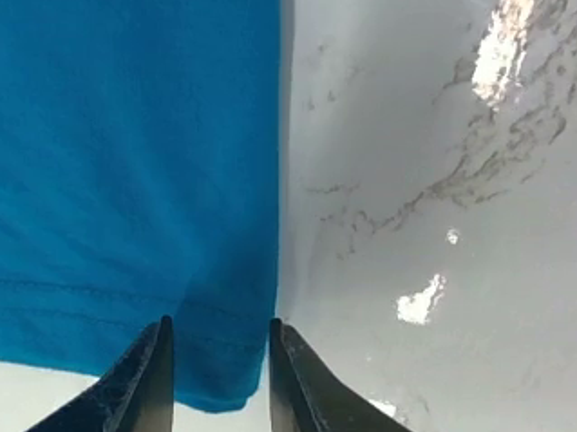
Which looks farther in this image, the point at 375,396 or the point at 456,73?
the point at 375,396

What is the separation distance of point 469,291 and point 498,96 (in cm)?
4.2

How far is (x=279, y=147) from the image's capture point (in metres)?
0.146

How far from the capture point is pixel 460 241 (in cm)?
14.9

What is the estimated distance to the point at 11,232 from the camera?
0.162 meters

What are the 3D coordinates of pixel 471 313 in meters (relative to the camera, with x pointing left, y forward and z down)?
(-0.039, 0.156, 0.021)

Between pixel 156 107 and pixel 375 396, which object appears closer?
pixel 156 107

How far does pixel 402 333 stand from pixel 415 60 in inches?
2.38

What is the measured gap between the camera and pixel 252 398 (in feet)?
0.569

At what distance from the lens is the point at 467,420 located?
0.548ft

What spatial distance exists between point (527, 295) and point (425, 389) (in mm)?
32

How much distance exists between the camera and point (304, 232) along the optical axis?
0.502 feet

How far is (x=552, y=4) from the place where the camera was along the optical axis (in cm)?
12.9

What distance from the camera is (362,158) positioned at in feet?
0.474

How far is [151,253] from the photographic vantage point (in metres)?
0.160

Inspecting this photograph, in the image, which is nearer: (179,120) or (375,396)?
(179,120)

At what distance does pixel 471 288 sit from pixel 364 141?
39 mm

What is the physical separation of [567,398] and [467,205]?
5.2cm

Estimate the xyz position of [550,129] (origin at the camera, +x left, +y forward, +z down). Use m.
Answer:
(-0.049, 0.138, -0.016)

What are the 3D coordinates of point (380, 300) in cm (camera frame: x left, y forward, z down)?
(-2.0, 15.7, 1.9)

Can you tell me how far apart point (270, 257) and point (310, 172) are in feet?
0.071
